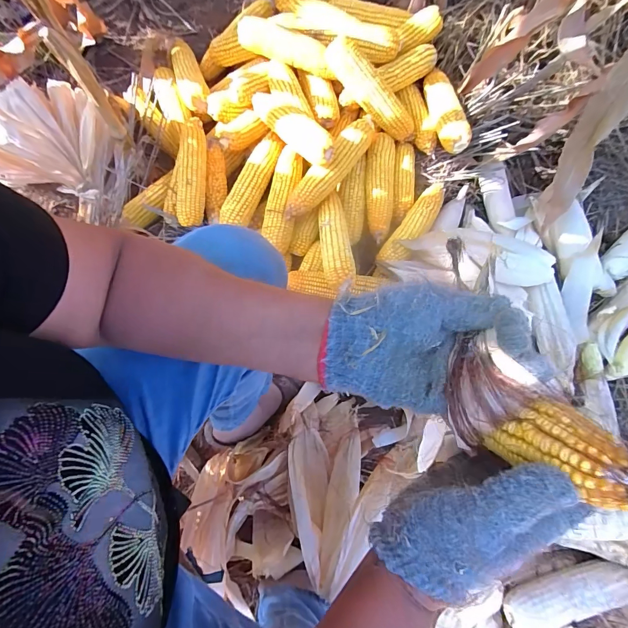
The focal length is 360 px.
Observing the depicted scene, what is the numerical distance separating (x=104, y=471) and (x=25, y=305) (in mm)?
126

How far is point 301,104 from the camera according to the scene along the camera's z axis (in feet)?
2.325

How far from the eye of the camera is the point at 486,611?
0.555 m

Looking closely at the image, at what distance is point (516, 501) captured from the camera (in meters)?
0.201

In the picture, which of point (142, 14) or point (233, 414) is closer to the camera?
point (233, 414)

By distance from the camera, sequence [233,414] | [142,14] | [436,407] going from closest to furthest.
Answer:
[436,407] → [233,414] → [142,14]

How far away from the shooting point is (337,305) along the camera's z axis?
26.0cm

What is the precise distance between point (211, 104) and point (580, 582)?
1.059 m

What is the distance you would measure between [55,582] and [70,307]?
0.164 m

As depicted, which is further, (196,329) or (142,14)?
(142,14)

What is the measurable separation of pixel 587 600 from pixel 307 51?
1009 millimetres

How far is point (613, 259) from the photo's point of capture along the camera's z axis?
704mm

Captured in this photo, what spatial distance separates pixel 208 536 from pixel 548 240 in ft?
2.689

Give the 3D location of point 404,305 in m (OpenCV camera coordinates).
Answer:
(0.062, -0.006, 0.246)

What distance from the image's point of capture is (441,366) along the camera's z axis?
0.849ft

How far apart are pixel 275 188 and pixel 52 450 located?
1.906 ft

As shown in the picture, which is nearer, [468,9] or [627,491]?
[627,491]

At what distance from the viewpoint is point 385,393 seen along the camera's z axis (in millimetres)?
254

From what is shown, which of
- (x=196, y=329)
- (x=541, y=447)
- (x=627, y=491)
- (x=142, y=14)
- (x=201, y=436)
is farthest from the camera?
(x=142, y=14)

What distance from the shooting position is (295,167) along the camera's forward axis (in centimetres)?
70.2

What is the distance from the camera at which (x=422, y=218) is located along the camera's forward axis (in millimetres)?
711

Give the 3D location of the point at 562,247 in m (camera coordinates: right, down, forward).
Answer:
(0.478, -0.129, 0.695)

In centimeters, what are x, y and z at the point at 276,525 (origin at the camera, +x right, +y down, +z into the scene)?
(-6.5, 36.2, 61.8)
